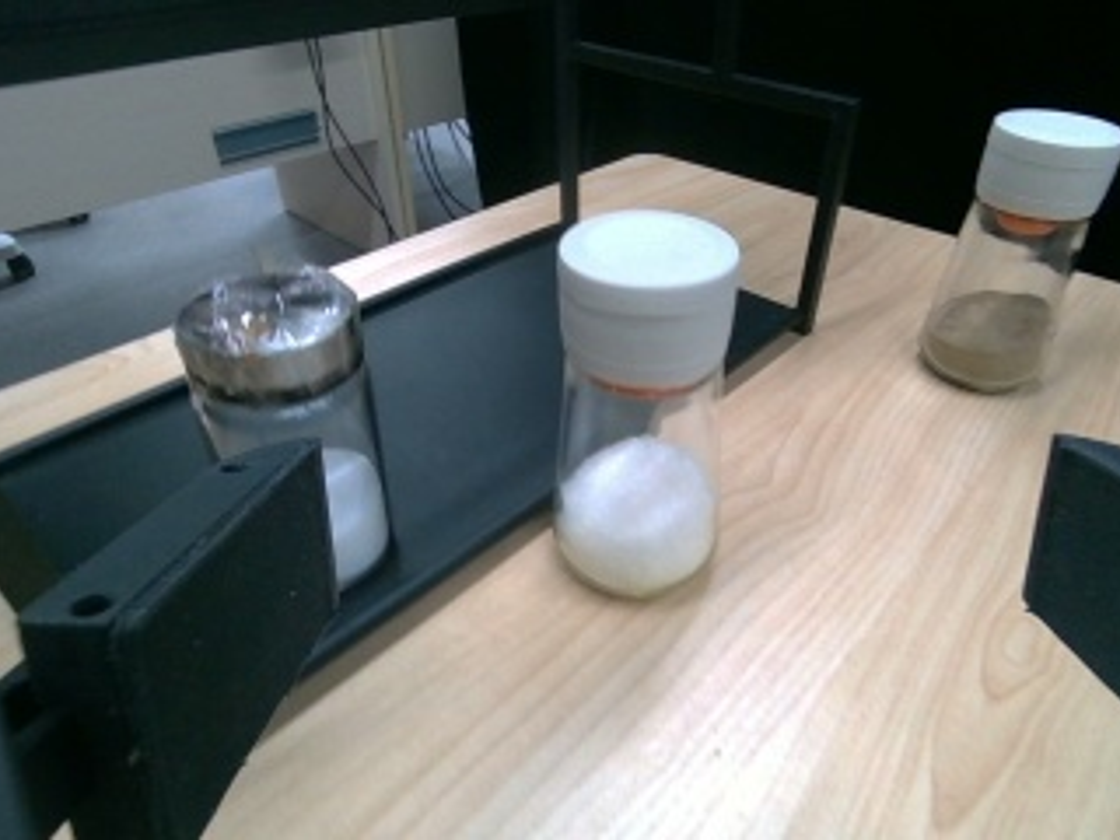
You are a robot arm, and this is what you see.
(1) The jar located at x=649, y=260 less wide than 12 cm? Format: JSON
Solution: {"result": true}
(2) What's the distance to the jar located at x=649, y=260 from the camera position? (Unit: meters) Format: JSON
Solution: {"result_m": 0.224}
